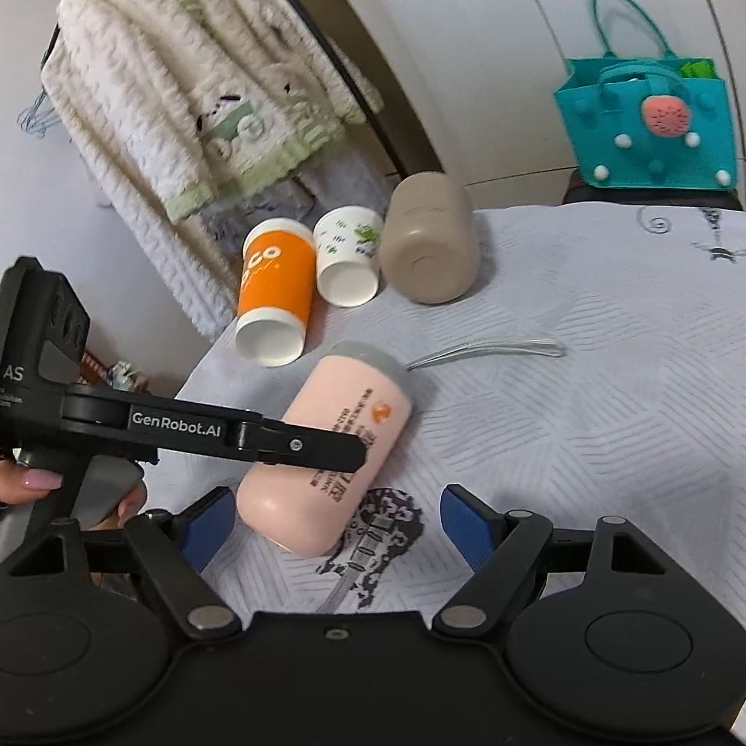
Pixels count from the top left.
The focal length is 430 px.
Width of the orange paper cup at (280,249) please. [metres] 0.064 m.
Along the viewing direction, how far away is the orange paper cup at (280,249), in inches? 14.9 in.
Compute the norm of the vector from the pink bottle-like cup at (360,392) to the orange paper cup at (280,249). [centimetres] 23.1 cm.
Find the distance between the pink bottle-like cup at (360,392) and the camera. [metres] 0.201 m.
